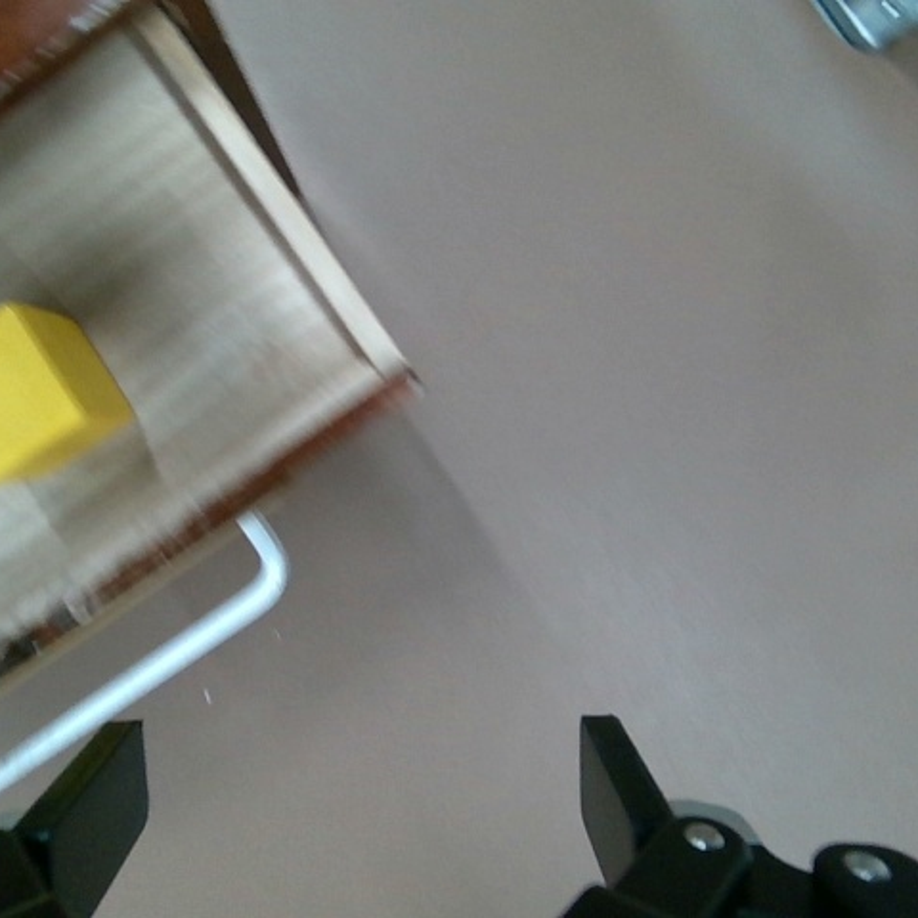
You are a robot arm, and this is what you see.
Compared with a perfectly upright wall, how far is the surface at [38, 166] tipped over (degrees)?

85 degrees

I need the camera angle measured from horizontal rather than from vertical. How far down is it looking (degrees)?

88 degrees

